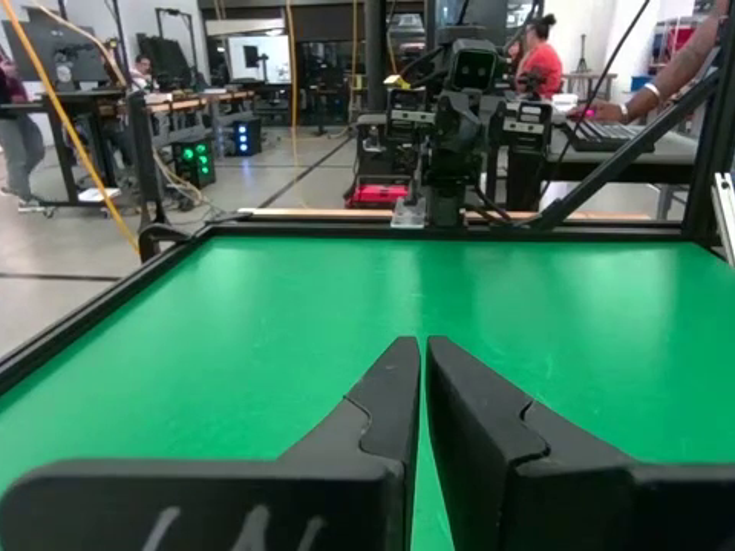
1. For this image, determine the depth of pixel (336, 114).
4.82 metres.
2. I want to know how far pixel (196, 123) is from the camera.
4.38 metres.
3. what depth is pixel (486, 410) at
0.07 metres.
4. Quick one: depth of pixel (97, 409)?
0.38 metres.
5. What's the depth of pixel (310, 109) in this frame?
4.83 metres.
